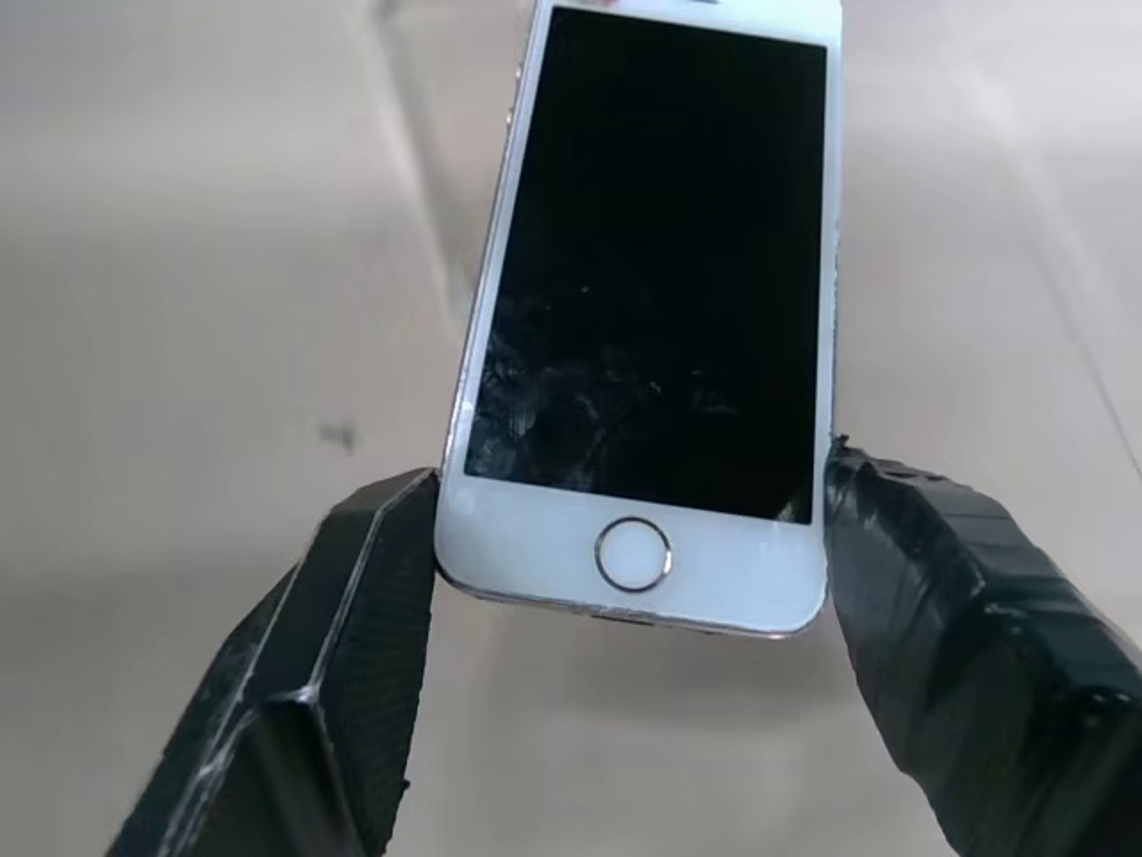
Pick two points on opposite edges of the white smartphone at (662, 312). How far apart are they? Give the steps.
True span ≈ 5.4 cm
Opposite edges: (475, 307), (834, 318)
Span in the image = √((834 − 475)² + (318 − 307)²) = 359 px
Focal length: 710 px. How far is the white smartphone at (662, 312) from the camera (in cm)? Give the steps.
Distance = focal length × true span / span in the image = 710 × 5.4 / 359 = 10.7 cm
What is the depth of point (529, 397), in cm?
10.0
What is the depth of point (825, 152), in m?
0.114
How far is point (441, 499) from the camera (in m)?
0.096
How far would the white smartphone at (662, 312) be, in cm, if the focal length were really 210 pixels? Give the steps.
Distance = focal length × true span / span in the image = 210 × 5.4 / 359 = 3.2 cm
